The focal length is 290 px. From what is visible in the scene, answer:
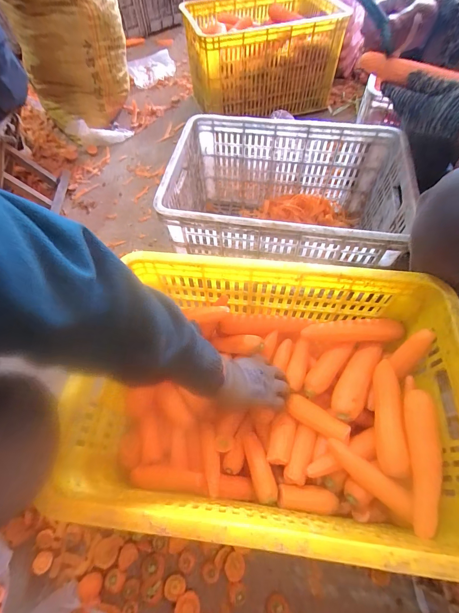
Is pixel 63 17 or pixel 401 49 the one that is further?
pixel 63 17

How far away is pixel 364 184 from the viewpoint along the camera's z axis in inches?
32.43

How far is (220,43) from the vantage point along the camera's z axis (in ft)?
3.26

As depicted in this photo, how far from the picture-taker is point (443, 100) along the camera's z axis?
1.415 feet

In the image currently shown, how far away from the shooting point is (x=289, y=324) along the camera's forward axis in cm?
57.2

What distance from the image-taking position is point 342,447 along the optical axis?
1.471 feet

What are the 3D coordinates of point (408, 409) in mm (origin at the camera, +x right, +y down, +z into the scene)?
(268, 154, 436)

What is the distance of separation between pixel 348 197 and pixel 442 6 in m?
0.43

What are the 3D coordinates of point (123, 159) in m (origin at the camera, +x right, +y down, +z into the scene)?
(-0.426, -0.589, 1.148)

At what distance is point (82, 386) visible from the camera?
38.4 cm

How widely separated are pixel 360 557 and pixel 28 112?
193.2 centimetres

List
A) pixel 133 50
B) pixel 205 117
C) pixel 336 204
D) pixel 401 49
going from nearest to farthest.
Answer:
pixel 401 49
pixel 205 117
pixel 336 204
pixel 133 50

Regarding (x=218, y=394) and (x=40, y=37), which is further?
(x=40, y=37)

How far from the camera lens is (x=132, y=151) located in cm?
117.2

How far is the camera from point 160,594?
1.628 feet

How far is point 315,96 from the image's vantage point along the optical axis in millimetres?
1188

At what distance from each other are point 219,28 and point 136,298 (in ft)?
4.86

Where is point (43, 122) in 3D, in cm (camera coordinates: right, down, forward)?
(-88.5, -87.8, 136.0)

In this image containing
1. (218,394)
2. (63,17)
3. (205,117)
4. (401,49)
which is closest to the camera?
(218,394)

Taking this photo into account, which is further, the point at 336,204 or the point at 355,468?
the point at 336,204

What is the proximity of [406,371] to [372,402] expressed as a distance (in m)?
0.07

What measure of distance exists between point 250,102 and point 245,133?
1.601 feet

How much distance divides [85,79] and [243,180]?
0.87 m
